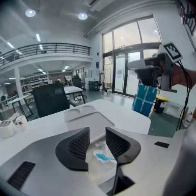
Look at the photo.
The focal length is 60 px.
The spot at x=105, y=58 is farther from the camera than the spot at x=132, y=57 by 1.2 m.
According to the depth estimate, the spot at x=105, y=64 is 3.6 m from the camera.
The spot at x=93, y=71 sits 4.2 m from the camera.
